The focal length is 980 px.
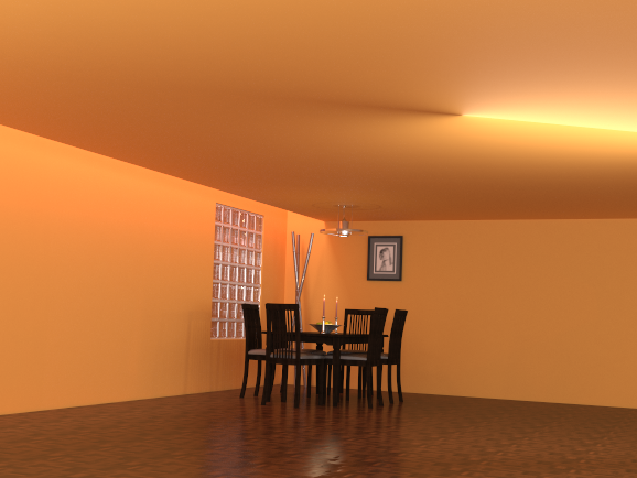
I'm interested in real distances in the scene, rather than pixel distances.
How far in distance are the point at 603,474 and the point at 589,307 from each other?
4.68 metres

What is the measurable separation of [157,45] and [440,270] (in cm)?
636

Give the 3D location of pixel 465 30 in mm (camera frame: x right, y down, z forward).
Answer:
(514, -734, 3523)

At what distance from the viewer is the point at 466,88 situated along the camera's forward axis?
14.4 ft

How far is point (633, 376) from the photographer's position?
906 centimetres

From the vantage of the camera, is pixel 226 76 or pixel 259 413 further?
pixel 259 413

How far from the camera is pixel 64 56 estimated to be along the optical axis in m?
3.95

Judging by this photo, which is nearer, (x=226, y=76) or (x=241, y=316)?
(x=226, y=76)

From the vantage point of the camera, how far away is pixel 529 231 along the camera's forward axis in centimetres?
950

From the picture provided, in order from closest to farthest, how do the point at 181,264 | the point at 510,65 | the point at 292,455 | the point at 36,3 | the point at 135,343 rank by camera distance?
the point at 36,3 → the point at 510,65 → the point at 292,455 → the point at 135,343 → the point at 181,264

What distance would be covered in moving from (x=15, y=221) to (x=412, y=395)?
4546 millimetres

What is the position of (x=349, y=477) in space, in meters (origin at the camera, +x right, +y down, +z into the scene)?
(0.14, 1.04, 4.24)

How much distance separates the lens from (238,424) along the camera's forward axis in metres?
6.13

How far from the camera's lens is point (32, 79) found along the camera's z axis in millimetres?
4353

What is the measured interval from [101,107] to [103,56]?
38.9 inches

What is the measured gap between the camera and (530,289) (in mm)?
9444

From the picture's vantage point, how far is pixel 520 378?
940 cm

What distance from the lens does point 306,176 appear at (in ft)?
23.3

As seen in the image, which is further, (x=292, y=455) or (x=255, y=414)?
(x=255, y=414)

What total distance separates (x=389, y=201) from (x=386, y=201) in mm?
29

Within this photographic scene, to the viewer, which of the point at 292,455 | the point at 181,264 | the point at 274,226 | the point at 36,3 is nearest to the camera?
the point at 36,3

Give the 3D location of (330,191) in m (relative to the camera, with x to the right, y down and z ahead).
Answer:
(0.09, -0.38, 7.85)

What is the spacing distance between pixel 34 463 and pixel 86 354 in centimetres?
277
